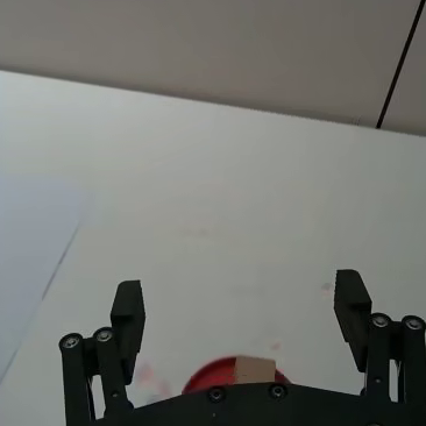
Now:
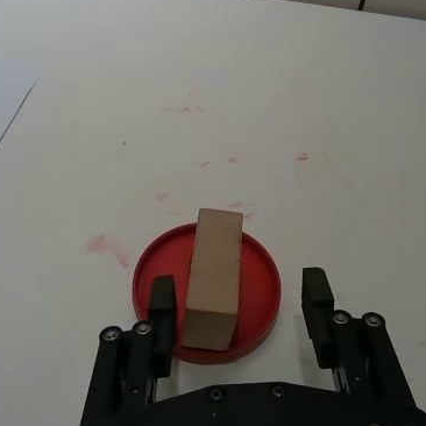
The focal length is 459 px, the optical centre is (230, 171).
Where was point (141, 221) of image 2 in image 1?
[182, 349]
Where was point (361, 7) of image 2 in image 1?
[379, 124]
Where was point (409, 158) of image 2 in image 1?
[425, 285]
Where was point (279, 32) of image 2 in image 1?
[305, 152]
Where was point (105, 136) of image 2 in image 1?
[150, 262]
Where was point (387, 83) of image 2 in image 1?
[404, 206]
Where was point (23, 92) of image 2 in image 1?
[79, 216]
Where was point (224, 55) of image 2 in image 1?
[255, 178]
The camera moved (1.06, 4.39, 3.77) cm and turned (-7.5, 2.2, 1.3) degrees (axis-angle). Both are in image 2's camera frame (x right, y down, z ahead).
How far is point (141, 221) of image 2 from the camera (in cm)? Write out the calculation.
Same point in image 1: (182, 349)
Lens distortion: small
Corrected for the turn = (182, 349) rotated by (7.5, -2.2, -1.3) degrees = (170, 285)
Shift in y = 285 - 221 = 64 px
Pixels from centre = 285 - 171 = 114 px
Depth = (focal length * move down - pixels from centre * move ahead) / shift = (459 * 4.39 - 114 * 3.77) / 64 = (2015.01 - 429.78) / 64 = 1585.23 / 64 = 24.8 cm
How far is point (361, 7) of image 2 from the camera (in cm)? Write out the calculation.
Same point in image 1: (379, 124)
Lens distortion: small
Corrected for the turn = (379, 124) rotated by (7.5, -2.2, -1.3) degrees = (361, 60)
Shift in y = 60 - 7 = 53 px
Pixels from centre = 60 - 171 = -111 px
Depth = (focal length * move down - pixels from centre * move ahead) / shift = (459 * 4.39 - (-111) * 3.77) / 53 = (2015.01 - (-418.47)) / 53 = 2433.48 / 53 = 45.9 cm
